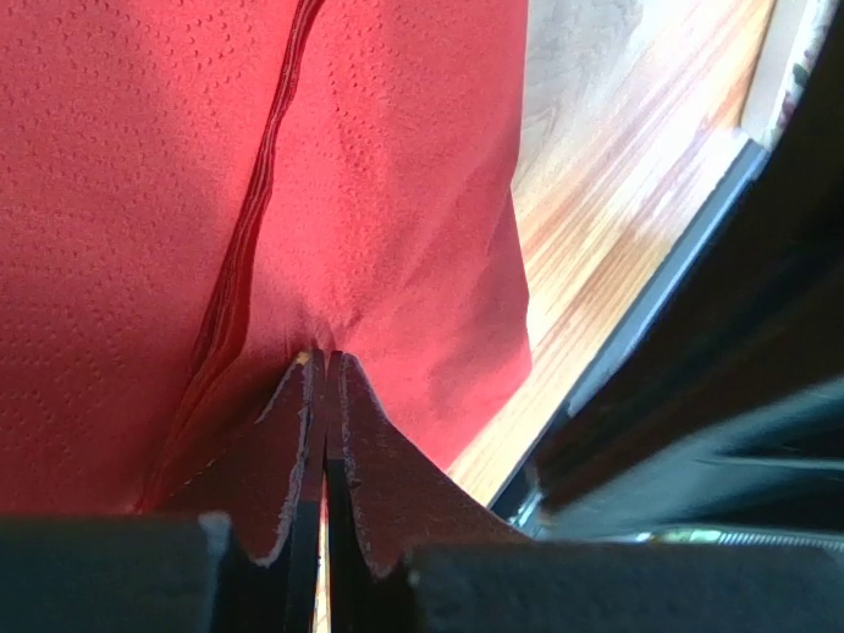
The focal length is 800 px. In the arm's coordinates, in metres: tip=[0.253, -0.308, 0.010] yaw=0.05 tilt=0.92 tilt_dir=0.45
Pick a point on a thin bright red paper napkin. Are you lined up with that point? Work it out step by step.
Thin bright red paper napkin: at (87, 191)
Spot straight below the gripper: (304, 360)
Gap right in the picture ≈ -0.041 m
Gap up in the picture ≈ 0.052 m
Picture right, in the arm's axes = (cos(yaw), sin(yaw)) = (cos(0.05), sin(0.05)) = (0.999, 0.050)
Picture up, in the arm's axes = (-sin(yaw), cos(yaw)) = (-0.050, 0.999)
Move = gap right × picture right + gap up × picture up = -0.041 × (0.999, 0.050) + 0.052 × (-0.050, 0.999) = (-0.044, 0.050) m
Goal = tip + move = (0.253, -0.308) + (-0.044, 0.050) = (0.209, -0.258) m
Length of the move = √((-0.044)² + 0.050²) = 0.067 m
Lined up (within 0.02 m)? 0.067 ≥ 0.02, so no
